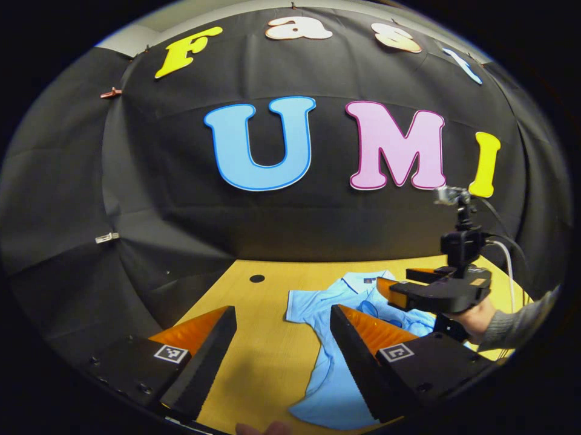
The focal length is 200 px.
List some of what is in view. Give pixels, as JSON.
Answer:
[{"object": "shirt", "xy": [328, 374]}, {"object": "cable", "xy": [509, 265]}]

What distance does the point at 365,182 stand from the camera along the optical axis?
53.8cm

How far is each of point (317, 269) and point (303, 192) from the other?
330 millimetres

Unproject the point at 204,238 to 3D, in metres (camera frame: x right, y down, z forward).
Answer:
(-0.326, 0.092, 0.678)

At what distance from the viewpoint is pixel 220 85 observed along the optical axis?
454 mm

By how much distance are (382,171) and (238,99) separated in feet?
1.639

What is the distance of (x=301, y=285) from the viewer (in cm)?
60.3

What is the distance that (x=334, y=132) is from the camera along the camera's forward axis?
494mm

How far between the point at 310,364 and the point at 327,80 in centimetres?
80.1

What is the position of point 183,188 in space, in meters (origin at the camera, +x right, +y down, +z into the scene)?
(-0.368, -0.115, 0.588)

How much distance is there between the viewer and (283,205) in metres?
0.602

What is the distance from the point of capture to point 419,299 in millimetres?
175

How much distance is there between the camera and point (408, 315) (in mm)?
370

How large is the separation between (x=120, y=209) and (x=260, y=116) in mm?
599

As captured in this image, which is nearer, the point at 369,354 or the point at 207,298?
the point at 369,354

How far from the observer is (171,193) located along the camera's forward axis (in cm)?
59.3

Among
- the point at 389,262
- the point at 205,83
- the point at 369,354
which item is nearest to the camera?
the point at 369,354

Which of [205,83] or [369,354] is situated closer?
[369,354]
